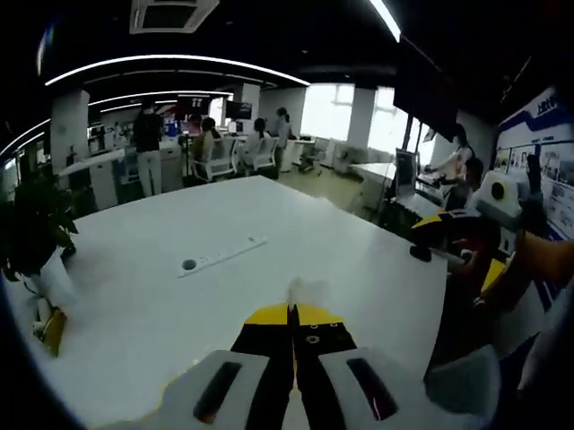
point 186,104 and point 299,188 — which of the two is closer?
point 186,104

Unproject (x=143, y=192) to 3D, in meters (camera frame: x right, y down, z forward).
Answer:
(-2.069, -0.319, 2.082)

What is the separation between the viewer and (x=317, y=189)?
12.103 ft

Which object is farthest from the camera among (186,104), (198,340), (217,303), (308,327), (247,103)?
(247,103)

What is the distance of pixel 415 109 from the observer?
0.583 meters

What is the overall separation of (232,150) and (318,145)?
2.961m

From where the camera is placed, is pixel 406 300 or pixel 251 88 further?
pixel 251 88

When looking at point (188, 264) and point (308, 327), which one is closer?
point (308, 327)

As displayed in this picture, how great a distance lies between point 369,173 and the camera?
207.5 cm

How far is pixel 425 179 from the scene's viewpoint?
57.64 inches

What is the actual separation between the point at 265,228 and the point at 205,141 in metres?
2.131

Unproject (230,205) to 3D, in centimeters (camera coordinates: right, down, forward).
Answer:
(-26.1, -4.0, 79.1)

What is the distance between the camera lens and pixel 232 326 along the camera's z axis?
0.314m

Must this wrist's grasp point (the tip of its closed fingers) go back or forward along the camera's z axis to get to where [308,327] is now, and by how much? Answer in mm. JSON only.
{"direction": "back", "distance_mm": 51}

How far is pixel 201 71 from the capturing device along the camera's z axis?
365.6 centimetres

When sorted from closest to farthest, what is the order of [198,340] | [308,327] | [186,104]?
[308,327] < [198,340] < [186,104]

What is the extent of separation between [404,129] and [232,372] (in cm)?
523.6

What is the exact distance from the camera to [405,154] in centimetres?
79.4

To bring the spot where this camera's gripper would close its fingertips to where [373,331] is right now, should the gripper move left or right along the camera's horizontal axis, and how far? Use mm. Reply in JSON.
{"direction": "right", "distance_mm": 181}

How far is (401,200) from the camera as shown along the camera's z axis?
2.613 feet

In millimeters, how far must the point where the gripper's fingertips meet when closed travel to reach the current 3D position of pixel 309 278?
367

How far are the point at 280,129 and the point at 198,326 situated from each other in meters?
3.660

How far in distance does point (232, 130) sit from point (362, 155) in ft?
10.848

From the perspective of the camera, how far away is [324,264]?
1.719ft

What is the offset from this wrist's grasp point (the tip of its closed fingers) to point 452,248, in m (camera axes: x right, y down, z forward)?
(0.224, -0.004, 0.063)

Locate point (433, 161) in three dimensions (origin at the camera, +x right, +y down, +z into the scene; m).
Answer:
(3.372, -1.253, 3.417)

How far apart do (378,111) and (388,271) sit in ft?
16.601
